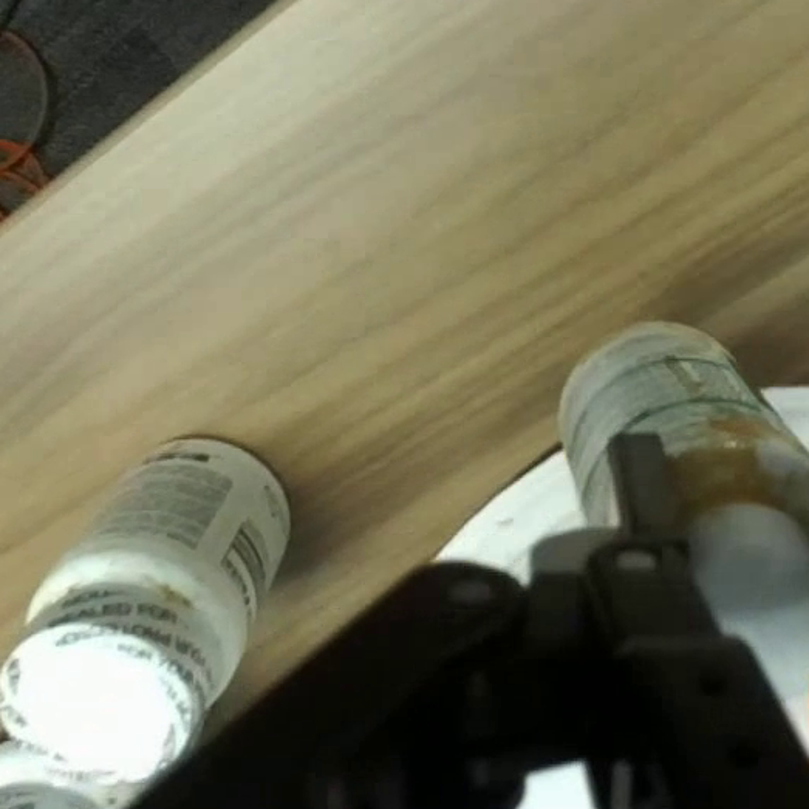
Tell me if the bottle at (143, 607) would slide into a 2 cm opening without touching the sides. No.
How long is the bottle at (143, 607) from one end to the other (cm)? 8.6 cm.
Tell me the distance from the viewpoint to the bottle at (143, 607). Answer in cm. 23.3 cm or so.
